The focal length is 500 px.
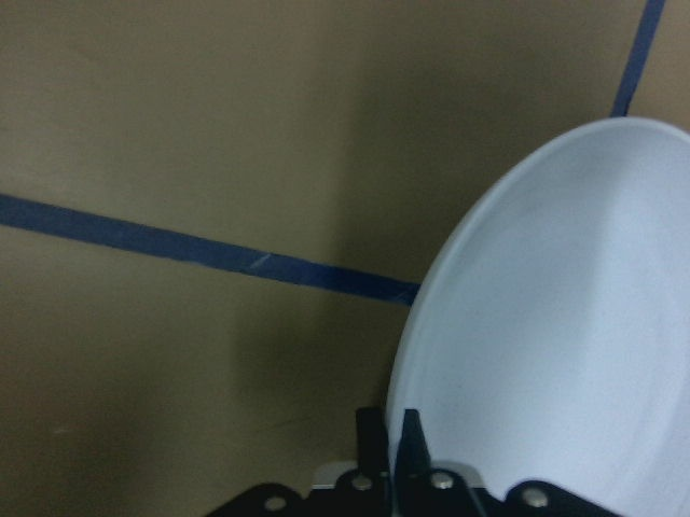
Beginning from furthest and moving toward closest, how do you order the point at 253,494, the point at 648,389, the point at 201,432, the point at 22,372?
the point at 648,389 → the point at 201,432 → the point at 22,372 → the point at 253,494

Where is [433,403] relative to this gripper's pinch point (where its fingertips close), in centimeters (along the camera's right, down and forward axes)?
(1.9, -0.5, 2.4)

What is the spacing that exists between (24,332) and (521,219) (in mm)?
180

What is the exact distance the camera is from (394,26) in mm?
189

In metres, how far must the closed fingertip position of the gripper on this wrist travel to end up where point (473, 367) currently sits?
0.050

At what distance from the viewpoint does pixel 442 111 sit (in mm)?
201

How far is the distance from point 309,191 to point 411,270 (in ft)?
0.179

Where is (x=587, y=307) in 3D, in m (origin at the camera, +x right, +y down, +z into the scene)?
(0.099, 0.019, 0.206)

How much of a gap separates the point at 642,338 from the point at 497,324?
0.076m

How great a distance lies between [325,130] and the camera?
0.189 meters

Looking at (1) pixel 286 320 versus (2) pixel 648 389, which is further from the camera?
(2) pixel 648 389

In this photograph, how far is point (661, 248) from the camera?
0.210m

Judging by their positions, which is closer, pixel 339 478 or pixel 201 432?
pixel 339 478

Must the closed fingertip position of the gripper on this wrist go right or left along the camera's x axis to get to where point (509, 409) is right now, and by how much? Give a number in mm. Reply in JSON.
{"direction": "right", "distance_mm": 52}

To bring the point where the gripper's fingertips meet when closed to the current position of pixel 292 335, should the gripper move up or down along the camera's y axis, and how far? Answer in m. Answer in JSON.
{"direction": "up", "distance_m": 0.028}

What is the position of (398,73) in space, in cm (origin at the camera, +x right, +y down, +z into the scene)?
(1.9, -7.2, 19.3)

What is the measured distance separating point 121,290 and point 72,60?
0.078 m

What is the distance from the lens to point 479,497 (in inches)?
4.43

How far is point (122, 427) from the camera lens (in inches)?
7.37

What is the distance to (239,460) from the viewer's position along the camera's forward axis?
20.3 cm

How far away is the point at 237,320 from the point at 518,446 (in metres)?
0.124

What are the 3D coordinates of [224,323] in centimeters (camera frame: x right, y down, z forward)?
(-4.7, 2.4, 19.1)

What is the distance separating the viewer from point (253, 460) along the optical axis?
0.205 meters

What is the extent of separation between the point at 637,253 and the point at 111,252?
206 millimetres

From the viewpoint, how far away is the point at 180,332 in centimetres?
18.7

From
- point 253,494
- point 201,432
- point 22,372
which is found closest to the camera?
point 253,494

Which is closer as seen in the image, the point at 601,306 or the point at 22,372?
the point at 22,372
